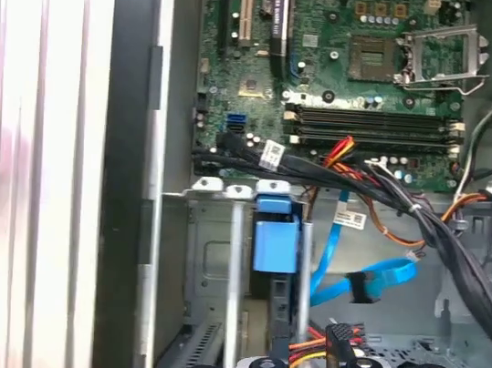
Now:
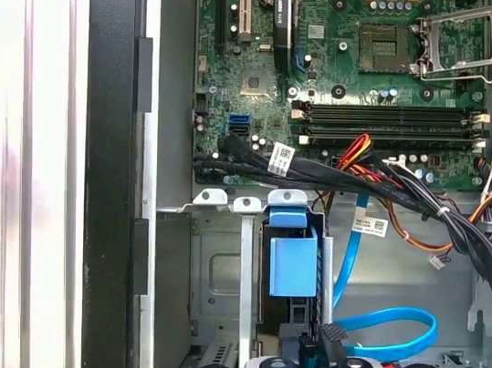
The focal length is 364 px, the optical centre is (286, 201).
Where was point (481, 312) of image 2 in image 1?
[447, 301]
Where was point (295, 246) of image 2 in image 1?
[278, 229]
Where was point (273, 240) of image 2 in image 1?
[260, 223]
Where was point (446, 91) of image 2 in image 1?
[427, 100]
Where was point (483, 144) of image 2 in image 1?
[456, 150]
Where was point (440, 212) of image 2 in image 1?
[412, 209]
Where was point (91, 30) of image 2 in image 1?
[112, 38]
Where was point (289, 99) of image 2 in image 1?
[283, 102]
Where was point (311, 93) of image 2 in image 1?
[303, 97]
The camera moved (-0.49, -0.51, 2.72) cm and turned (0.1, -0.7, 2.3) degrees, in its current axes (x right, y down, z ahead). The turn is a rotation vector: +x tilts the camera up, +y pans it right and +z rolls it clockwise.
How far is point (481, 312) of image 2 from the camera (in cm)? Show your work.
Same point in image 1: (447, 301)
Lens distortion: small
Corrected for the turn = (447, 301) rotated by (-0.1, 0.7, -2.3) degrees = (456, 296)
Parallax in x = 456 − 481 = -25 px
Pixels from centre = 456 − 286 = 170 px
Depth = (focal length × move right − pixels from centre × move ahead) / parallax = (364 × (-0.49) − 170 × 2.72) / (-25) = (-178.36 − 462.4) / (-25) = -640.76 / (-25) = 25.6 cm
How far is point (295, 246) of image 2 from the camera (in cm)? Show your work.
Same point in image 1: (278, 229)
Lens distortion: small
Corrected for the turn = (278, 229) rotated by (-0.1, 0.7, -2.3) degrees = (284, 230)
Parallax in y = 230 − 246 = -16 px
Pixels from centre = 230 − 201 = 29 px
Depth = (focal length × move down − pixels from centre × move ahead) / parallax = (364 × (-0.51) − 29 × 2.72) / (-16) = (-185.64 − 78.88) / (-16) = -264.52 / (-16) = 16.5 cm
